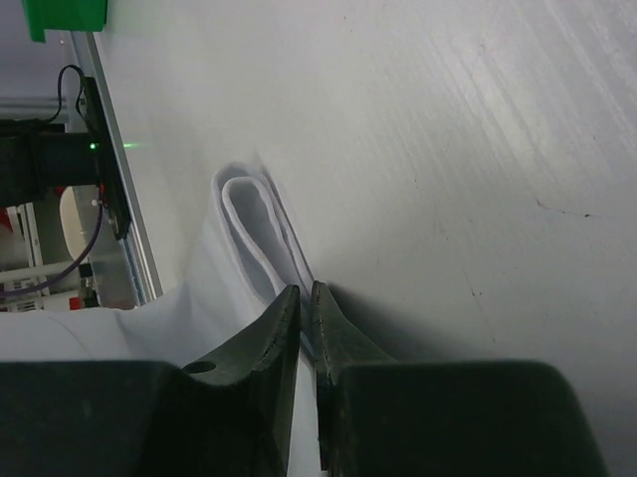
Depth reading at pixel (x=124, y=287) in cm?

Pixel (x=124, y=287) sits about 52.3 centimeters away.

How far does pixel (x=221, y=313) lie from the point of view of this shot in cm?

I'd say 21.4 centimeters.

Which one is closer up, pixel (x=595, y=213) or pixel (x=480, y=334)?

Pixel (x=595, y=213).

